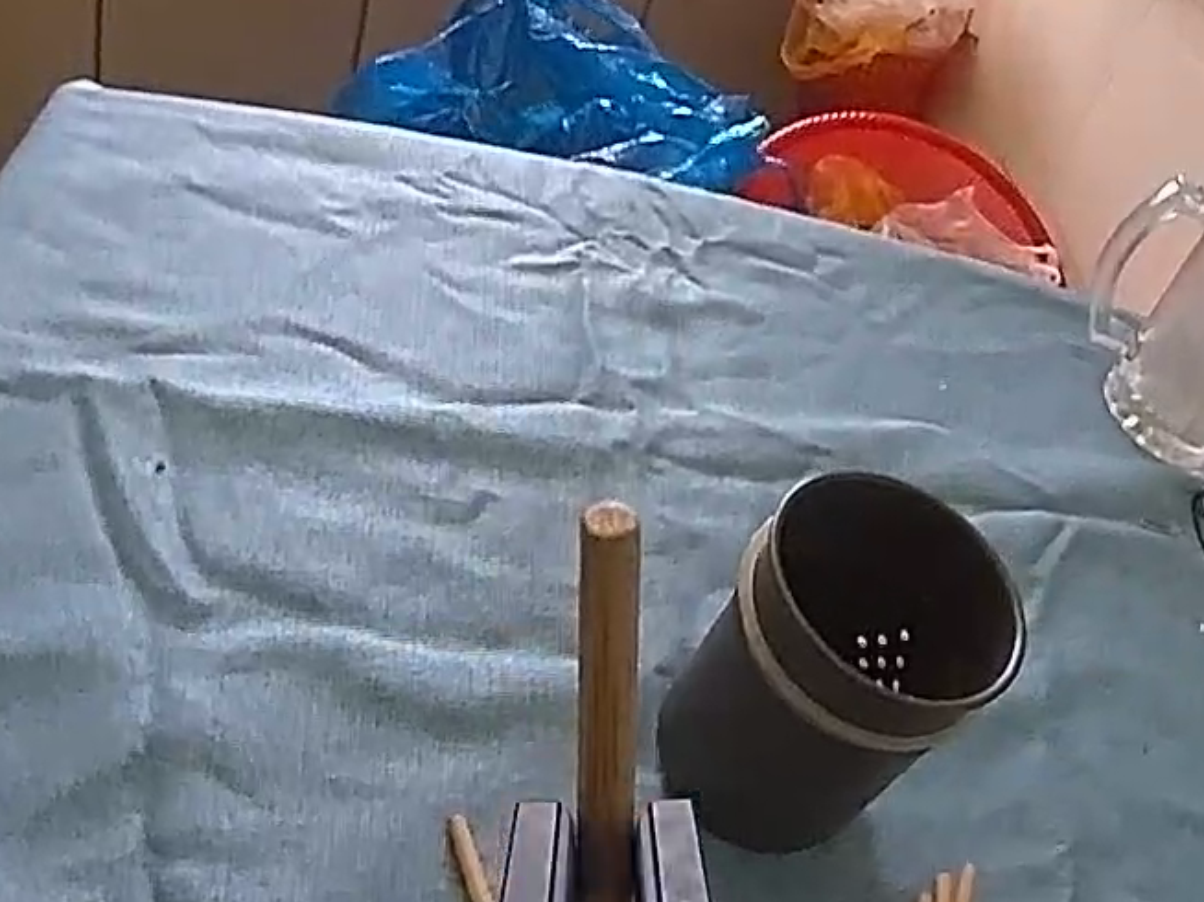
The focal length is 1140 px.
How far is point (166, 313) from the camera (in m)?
0.431
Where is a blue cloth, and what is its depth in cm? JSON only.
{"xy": [179, 582], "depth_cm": 35.4}
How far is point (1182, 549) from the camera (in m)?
0.528
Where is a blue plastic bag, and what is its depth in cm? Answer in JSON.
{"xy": [547, 67], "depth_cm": 87.3}
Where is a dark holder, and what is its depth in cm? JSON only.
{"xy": [783, 707], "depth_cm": 30.0}
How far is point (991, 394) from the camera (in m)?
0.561
